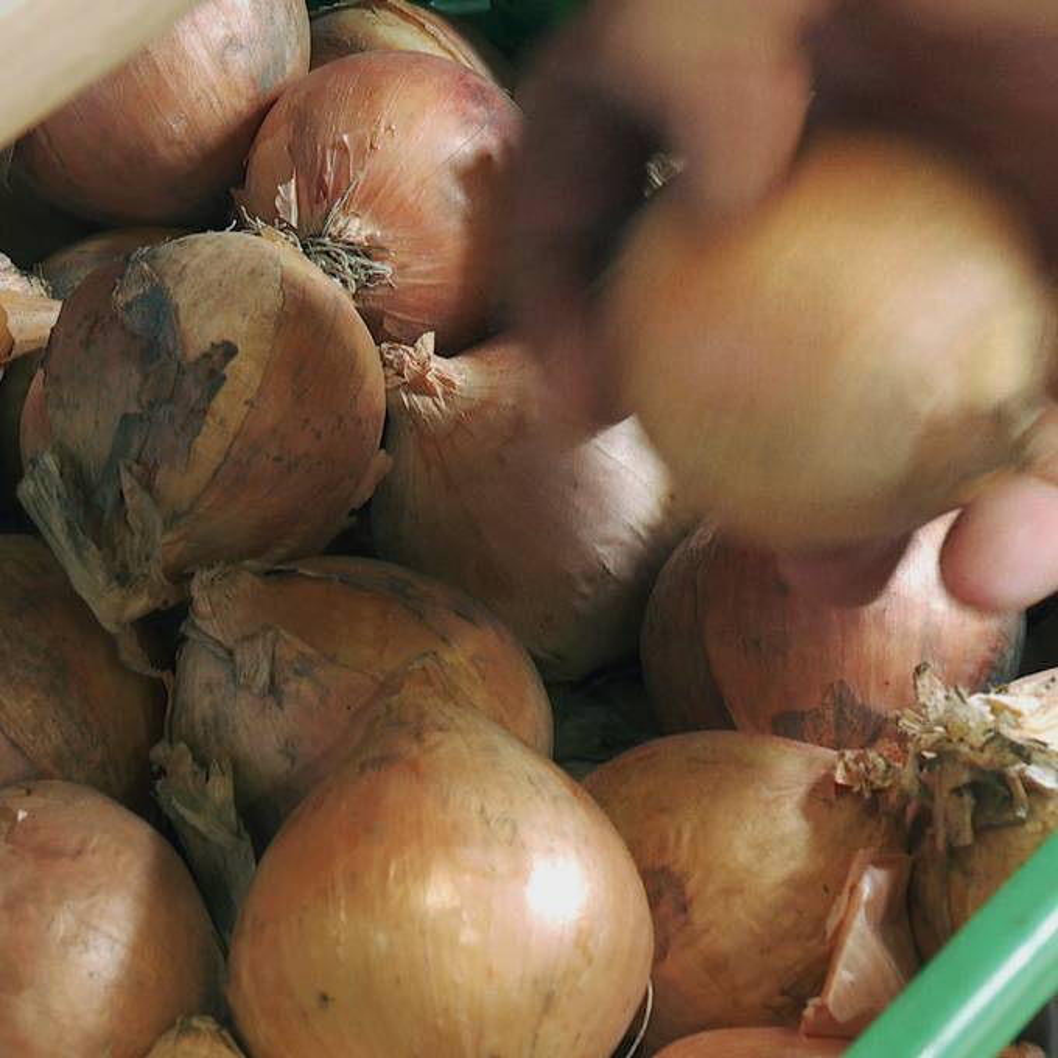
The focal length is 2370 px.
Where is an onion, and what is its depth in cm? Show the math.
Pixel: (441, 904)
Edges: (238, 926), (640, 886)
Size in pixels = √((640 - 238)² + (926 - 886)²) = 404 px
Physical size ≈ 7.3 cm
Depth = focal length × physical size / size in pixels = 2370 × 7.3 / 404 = 42.8 cm
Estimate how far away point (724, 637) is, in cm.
53.6
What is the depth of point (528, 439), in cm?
56.0
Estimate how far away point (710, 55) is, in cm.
36.6
